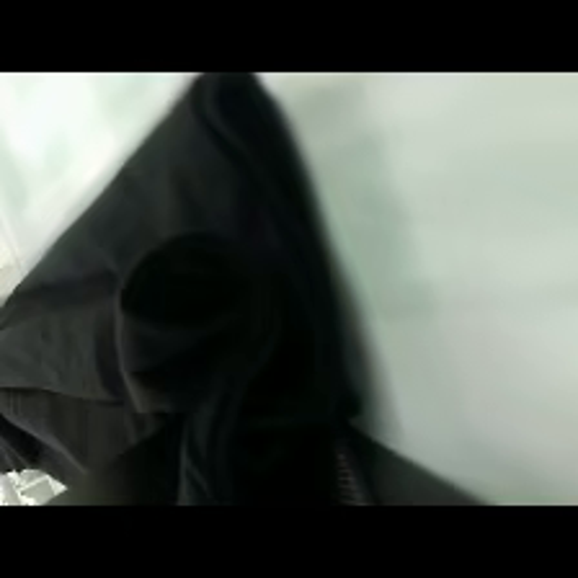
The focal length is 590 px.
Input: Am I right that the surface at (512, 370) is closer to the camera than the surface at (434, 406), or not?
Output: Yep.
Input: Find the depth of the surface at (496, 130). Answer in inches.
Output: Around 4.3 inches.
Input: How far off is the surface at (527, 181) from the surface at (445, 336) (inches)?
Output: Around 1.6 inches.
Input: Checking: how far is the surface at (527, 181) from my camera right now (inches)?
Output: Around 4.3 inches.
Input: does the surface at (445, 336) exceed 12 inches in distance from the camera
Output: Nope.
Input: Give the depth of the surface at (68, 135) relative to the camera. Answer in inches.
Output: Around 9.8 inches.
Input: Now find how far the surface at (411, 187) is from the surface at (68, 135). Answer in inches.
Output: Around 6.8 inches.
